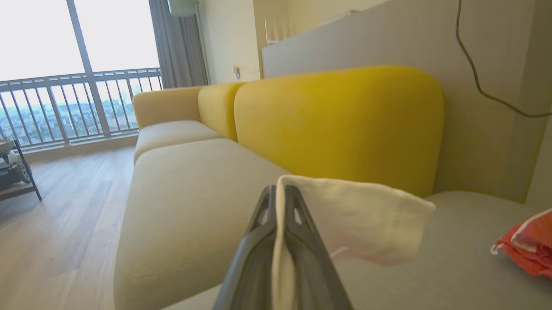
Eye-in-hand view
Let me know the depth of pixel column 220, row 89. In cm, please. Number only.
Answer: 159
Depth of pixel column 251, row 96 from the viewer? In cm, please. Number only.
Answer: 116
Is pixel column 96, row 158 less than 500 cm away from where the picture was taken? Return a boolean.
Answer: true
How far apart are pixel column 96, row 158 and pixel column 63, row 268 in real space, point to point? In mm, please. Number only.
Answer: 1713
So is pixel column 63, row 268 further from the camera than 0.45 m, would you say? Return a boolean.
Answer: true
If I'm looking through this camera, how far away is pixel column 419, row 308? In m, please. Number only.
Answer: 0.30
